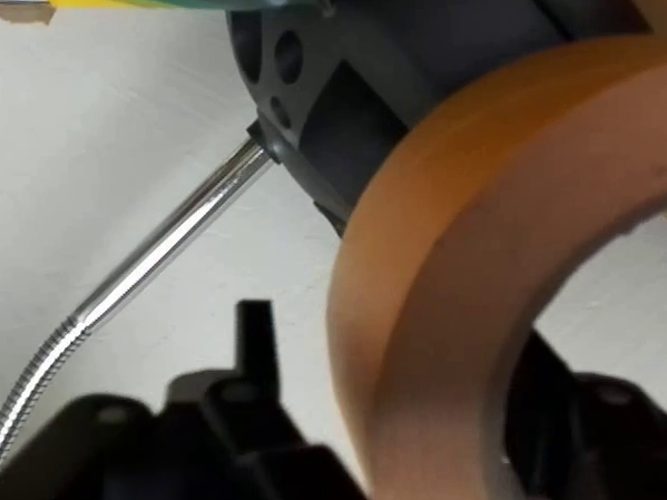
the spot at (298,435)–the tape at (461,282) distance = 3.5 centimeters
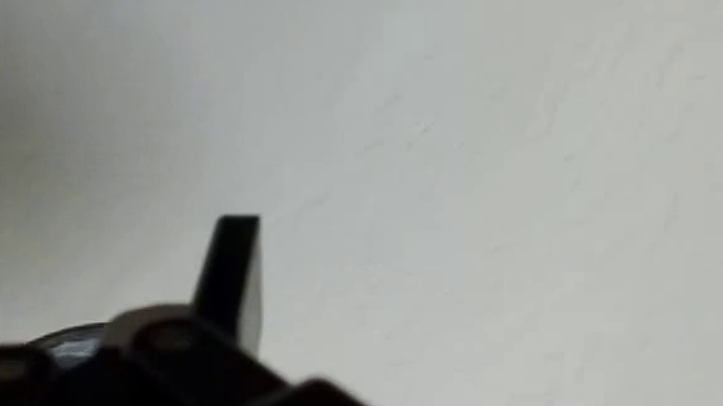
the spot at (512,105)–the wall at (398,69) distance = 5.6 centimeters
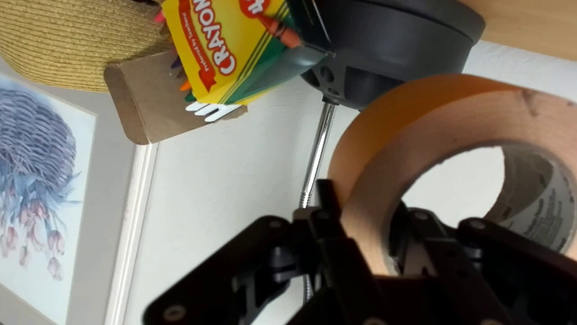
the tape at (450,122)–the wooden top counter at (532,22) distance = 19.5 centimeters
